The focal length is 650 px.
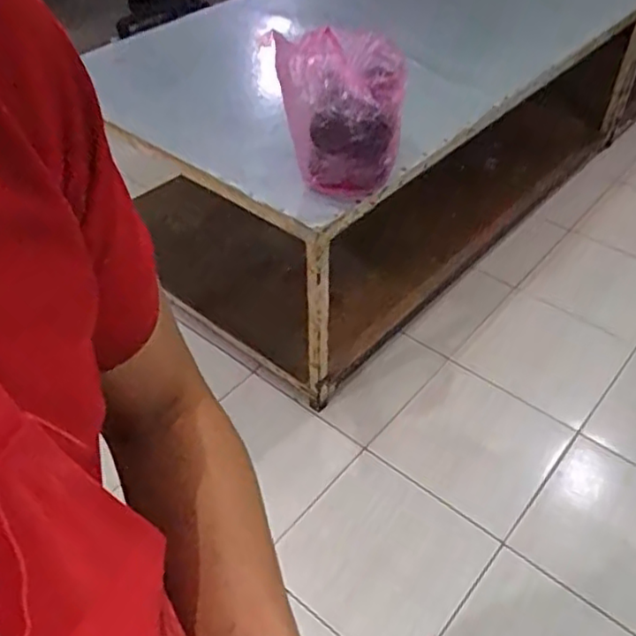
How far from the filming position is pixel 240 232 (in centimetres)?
169.5

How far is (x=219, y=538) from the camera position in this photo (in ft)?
1.34

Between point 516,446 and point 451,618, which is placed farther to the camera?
point 516,446

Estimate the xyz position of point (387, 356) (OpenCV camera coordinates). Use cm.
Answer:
(20.7, 11.5, 194.8)

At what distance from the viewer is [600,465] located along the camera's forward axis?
1705 mm

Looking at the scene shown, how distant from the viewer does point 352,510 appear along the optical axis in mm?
1633

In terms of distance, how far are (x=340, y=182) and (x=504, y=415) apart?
0.85m

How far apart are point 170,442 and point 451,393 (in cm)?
155.0

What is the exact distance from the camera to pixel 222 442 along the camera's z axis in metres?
0.44

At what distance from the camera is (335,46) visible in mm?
1427

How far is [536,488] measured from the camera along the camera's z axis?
5.415 feet

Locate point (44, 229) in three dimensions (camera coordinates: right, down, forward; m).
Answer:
(-0.108, -0.035, 0.258)

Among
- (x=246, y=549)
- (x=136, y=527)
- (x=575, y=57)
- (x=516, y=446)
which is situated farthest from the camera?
(x=575, y=57)

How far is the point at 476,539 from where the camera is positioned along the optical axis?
5.094 feet

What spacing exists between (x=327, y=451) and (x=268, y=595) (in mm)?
1337

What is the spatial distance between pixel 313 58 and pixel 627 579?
1.36 meters

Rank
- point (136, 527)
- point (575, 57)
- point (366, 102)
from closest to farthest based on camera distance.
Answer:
point (136, 527) < point (366, 102) < point (575, 57)

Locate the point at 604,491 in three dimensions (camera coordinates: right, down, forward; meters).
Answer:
(0.727, 0.440, 1.655)

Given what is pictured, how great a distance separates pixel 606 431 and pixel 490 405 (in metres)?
0.46

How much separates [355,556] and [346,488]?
0.564 feet

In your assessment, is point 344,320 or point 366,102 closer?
point 366,102

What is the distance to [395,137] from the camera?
1.38 metres
